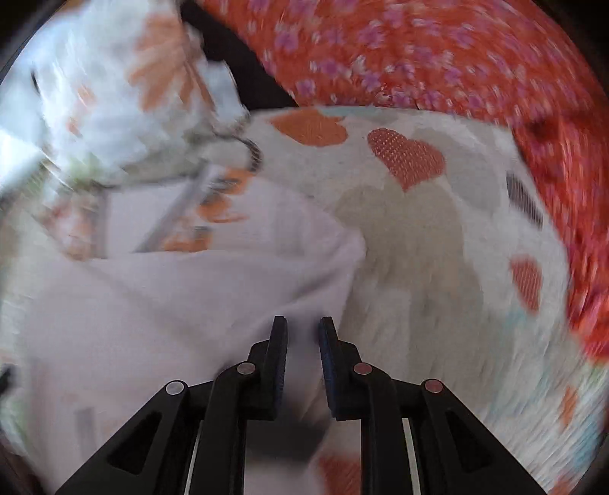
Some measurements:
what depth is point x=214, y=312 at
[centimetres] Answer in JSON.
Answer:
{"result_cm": 16}
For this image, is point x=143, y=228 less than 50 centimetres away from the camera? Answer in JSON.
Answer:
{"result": true}
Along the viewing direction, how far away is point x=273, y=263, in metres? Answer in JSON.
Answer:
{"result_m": 0.17}
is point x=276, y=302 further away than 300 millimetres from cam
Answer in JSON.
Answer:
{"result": false}
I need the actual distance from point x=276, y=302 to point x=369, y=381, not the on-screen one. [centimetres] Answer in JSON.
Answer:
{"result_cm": 9}
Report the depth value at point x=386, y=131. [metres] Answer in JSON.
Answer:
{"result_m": 0.25}
